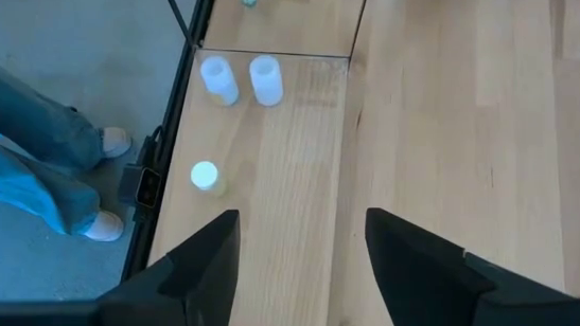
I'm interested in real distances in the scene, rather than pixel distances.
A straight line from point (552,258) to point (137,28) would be one hundred seventy-five centimetres long.
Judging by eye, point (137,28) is one hundred fifty-nine centimetres from the camera.
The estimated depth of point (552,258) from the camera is thirty-nine centimetres.
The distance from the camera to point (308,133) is forty centimetres.
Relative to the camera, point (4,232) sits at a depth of one hundred thirty centimetres.
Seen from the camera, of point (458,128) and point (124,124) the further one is point (124,124).
